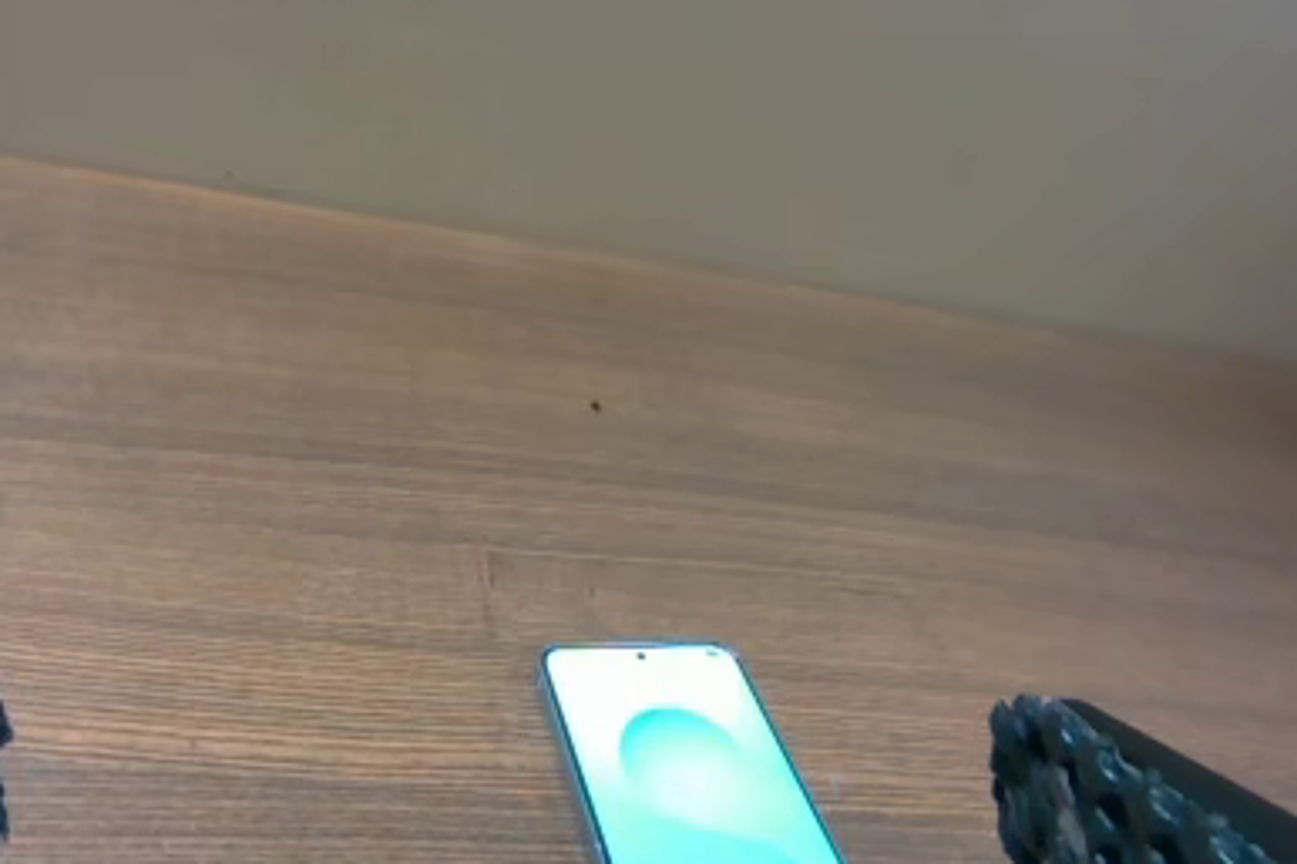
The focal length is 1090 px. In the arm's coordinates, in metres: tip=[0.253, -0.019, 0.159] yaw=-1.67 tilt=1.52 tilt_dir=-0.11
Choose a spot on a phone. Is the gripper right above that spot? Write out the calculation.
Phone: pixel (703, 815)
Going straight down, the gripper lands: below the picture
Gap right in the picture: about 0.090 m
Gap up in the picture: about 0.135 m
Picture right, in the arm's axes = (cos(yaw), sin(yaw)) = (cos(-1.67), sin(-1.67)) = (-0.099, -0.995)
Picture up, in the arm's axes = (-sin(yaw), cos(yaw)) = (0.995, -0.099)
Move = gap right * picture right + gap up * picture up = 0.090 * (-0.099, -0.995) + 0.135 * (0.995, -0.099) = (0.125, -0.103) m
Goal = tip + move = (0.253, -0.019) + (0.125, -0.103) = (0.378, -0.122) m
Distance to move = sqrt(0.125^2 + (-0.103)^2) = 0.162 m
Lined up (within 0.02 m)? 0.162 >= 0.02, so no
